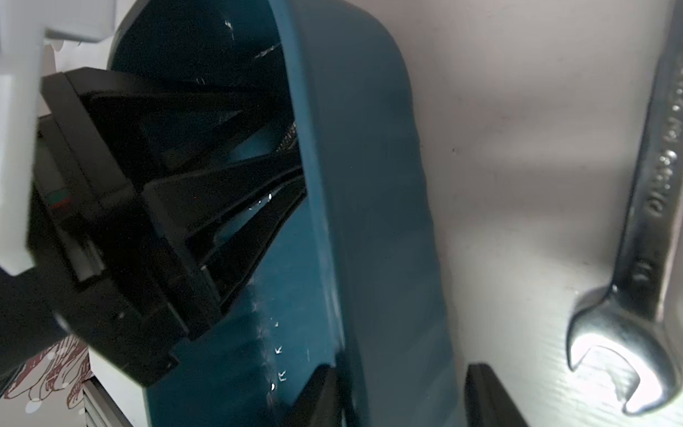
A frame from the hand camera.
### Work out whether the spot at [679, 51] or the spot at [104, 344] is the more distant one. Reply in plain English.
I'd go with the spot at [104, 344].

### How far away does the spot at [374, 420] sit from the point where this was shot? Reply in plain English.
It's roughly 96mm from the lens.

### What's the range from the camera to the spot at [551, 326]? Reply in plain English.
I'd estimate 119mm.

### Depth of the spot at [415, 45] from the viewer? Reply in plain English.
134mm, roughly.

### Can you measure the spot at [551, 326] to the spot at [66, 12]? Reply in plain English.
The distance is about 151mm.

### How far from the camera would you say the spot at [29, 168] is? Reply in plain English.
I'd estimate 98mm.

### What is the distance between the spot at [374, 420] and the spot at [415, 45], measured point to point? Reply in plain English.
Somewhere around 115mm.

